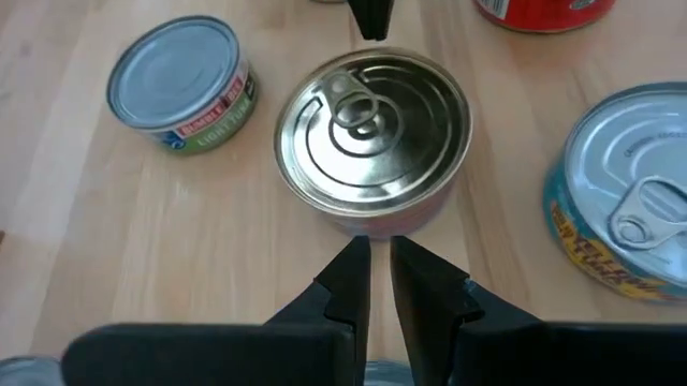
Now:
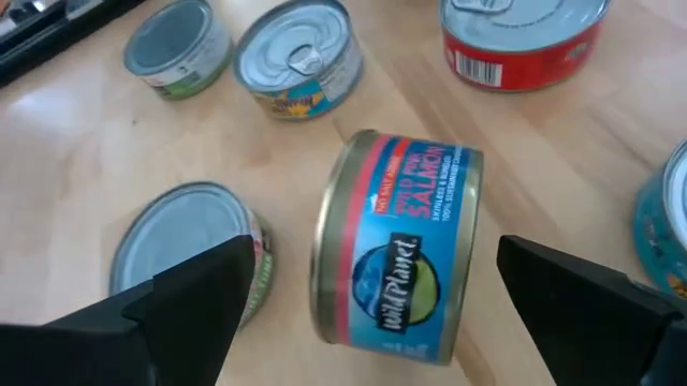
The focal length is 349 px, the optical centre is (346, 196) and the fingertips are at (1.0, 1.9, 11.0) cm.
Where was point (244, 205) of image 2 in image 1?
[241, 50]
